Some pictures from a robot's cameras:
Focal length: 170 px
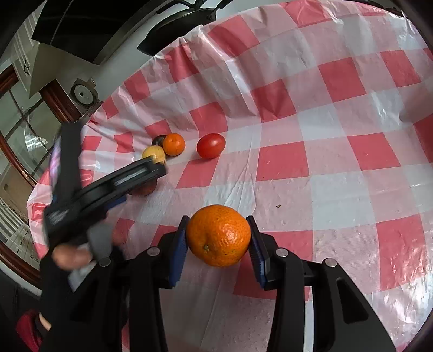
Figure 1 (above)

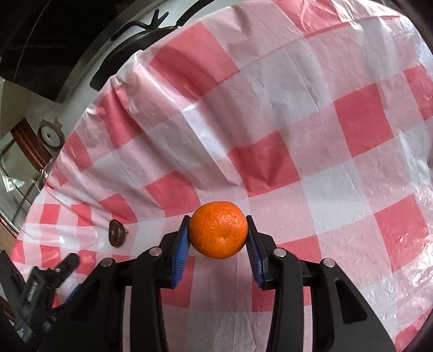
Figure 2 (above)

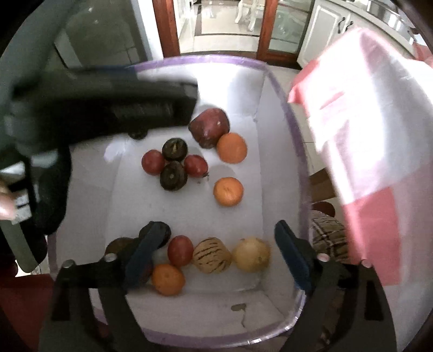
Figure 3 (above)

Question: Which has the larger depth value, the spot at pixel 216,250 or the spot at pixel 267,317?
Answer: The spot at pixel 216,250

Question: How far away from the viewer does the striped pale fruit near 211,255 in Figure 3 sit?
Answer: 17.0 cm

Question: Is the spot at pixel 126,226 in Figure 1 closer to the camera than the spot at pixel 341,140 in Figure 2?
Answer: No

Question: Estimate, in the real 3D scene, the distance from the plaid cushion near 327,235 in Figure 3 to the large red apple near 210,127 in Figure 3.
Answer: 31.4 cm

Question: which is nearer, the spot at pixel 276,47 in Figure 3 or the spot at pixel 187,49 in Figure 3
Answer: The spot at pixel 276,47 in Figure 3

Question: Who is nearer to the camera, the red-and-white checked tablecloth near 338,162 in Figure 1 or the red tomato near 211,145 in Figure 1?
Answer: The red-and-white checked tablecloth

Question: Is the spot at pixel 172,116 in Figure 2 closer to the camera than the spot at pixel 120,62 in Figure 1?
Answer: Yes

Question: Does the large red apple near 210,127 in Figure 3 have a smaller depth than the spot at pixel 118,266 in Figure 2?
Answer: No

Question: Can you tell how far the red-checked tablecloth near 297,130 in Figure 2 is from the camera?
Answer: 11.9 cm

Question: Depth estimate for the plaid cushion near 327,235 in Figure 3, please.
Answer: 28.1 cm

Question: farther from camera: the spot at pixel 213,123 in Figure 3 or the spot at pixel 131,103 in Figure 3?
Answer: The spot at pixel 213,123 in Figure 3

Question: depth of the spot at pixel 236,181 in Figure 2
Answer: 16.7 cm

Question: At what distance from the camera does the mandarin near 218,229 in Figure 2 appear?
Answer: 9.8 cm

